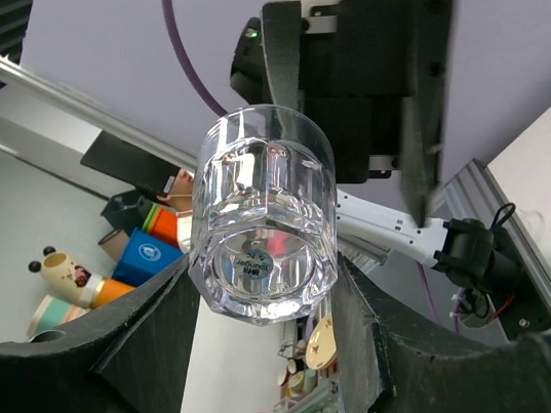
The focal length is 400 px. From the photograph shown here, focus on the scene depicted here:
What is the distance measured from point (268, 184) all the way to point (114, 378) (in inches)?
3.10

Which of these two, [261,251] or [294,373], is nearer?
[261,251]

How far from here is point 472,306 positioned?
2.138ft

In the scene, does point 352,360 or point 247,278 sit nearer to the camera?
point 352,360

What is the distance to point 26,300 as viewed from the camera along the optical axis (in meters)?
2.50

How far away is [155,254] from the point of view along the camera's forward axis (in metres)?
2.83

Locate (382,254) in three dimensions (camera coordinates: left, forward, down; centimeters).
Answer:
(-25.5, 95.8, 11.5)

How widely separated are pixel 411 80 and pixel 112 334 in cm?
17.7

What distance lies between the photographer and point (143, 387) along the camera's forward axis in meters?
0.08

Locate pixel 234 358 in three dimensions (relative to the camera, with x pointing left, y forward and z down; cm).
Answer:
(28.1, 274.1, 103.9)

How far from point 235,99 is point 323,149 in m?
0.65

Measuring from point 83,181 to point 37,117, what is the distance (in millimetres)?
585

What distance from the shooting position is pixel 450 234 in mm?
565

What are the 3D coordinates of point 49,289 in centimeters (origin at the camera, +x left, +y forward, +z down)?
(145.8, 259.0, 53.8)

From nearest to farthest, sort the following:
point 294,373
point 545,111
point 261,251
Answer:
point 261,251
point 545,111
point 294,373

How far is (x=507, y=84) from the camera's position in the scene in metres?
0.73

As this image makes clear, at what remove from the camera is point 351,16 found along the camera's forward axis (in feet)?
0.68

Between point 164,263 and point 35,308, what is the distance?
82.4cm

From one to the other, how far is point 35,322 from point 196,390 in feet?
3.40

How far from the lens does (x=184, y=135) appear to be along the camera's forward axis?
32.47 inches

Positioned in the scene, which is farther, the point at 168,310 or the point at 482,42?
the point at 482,42

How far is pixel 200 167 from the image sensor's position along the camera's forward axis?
0.507 ft

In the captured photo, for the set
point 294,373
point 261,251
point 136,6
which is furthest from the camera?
point 294,373
